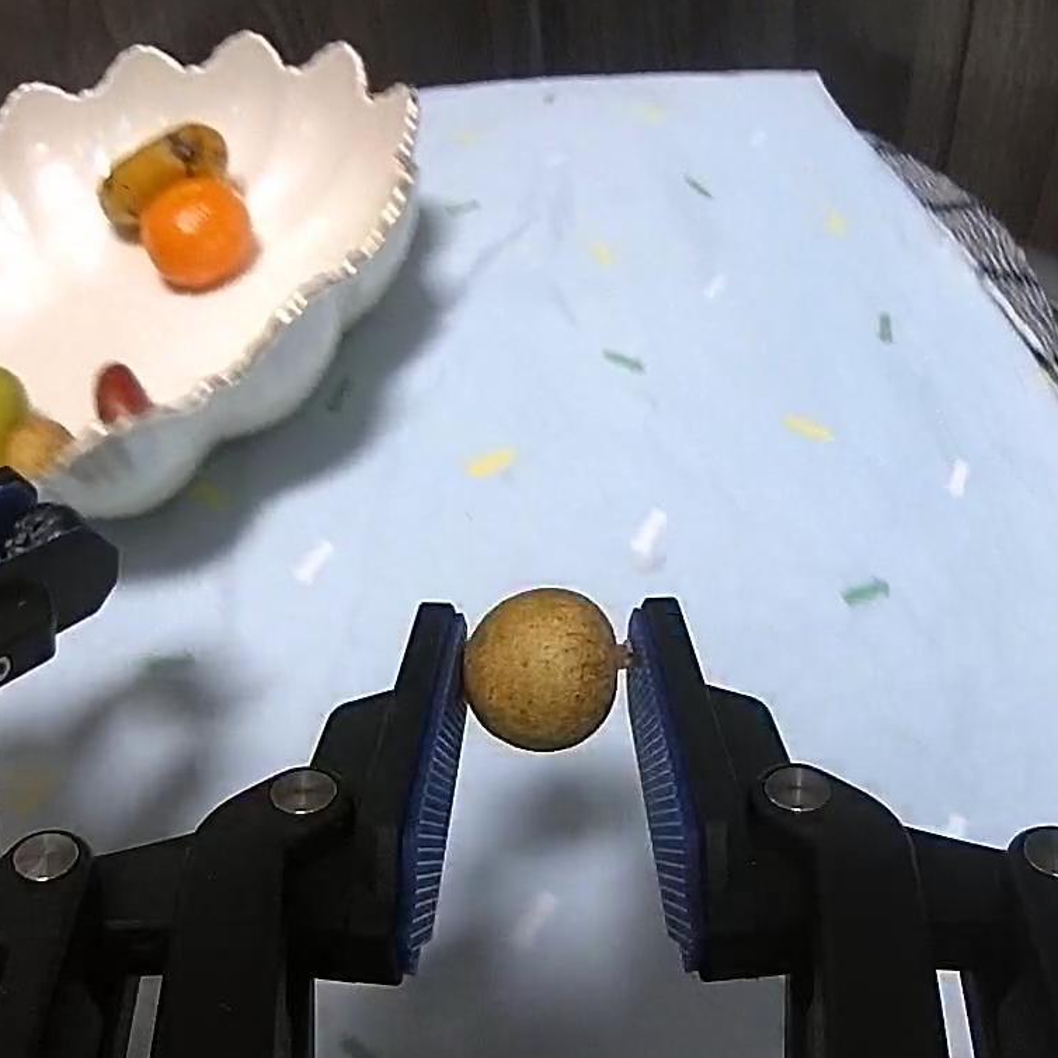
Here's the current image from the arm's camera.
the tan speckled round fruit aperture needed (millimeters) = 21
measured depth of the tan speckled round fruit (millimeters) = 106
